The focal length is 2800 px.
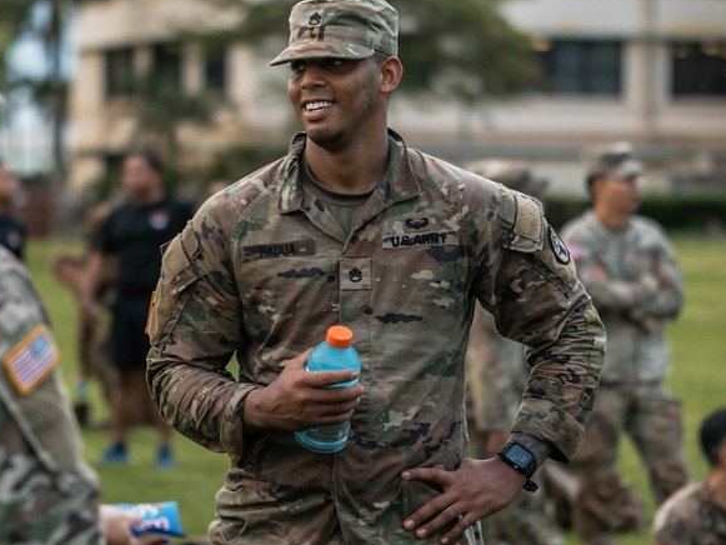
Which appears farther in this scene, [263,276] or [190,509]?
[190,509]

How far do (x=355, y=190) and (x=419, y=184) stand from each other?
0.67 feet

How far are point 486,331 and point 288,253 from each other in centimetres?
763

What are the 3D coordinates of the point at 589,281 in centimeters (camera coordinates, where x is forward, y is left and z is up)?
(1678, -135, -6)

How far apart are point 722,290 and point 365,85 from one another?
46099 millimetres

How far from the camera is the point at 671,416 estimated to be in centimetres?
1677

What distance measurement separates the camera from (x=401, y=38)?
76.7 metres

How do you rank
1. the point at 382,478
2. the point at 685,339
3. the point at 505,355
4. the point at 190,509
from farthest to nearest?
the point at 685,339 → the point at 190,509 → the point at 505,355 → the point at 382,478

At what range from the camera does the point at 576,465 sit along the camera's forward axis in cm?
1670

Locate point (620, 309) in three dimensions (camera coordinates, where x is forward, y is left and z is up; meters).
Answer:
(16.83, -1.54, -0.22)

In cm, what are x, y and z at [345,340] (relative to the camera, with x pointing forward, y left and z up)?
(719, 4, -17)

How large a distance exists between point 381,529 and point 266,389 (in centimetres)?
56

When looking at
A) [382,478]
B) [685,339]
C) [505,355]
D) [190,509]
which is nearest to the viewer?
[382,478]

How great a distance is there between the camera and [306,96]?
321 inches

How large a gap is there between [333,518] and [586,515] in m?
8.35

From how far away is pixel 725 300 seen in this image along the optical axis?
49.9 m

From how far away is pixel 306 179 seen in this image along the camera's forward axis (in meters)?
8.32

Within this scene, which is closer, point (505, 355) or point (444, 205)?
point (444, 205)

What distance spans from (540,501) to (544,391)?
7175 mm

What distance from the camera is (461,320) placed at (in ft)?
26.6

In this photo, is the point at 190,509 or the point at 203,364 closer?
the point at 203,364

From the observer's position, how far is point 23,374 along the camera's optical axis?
17.6 ft

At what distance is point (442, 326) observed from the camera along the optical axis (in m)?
7.98
